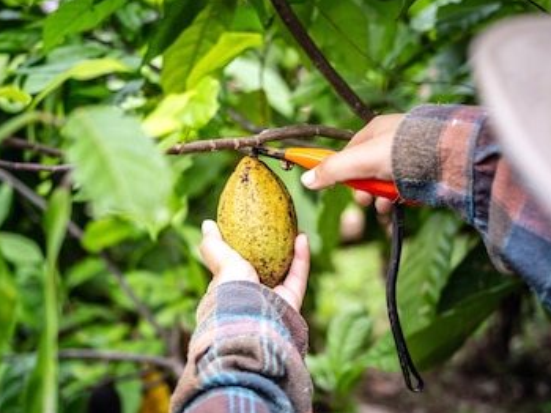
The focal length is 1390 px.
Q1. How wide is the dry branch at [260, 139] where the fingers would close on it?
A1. 0.01 metres.

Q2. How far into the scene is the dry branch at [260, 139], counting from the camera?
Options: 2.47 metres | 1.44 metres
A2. 1.44 metres

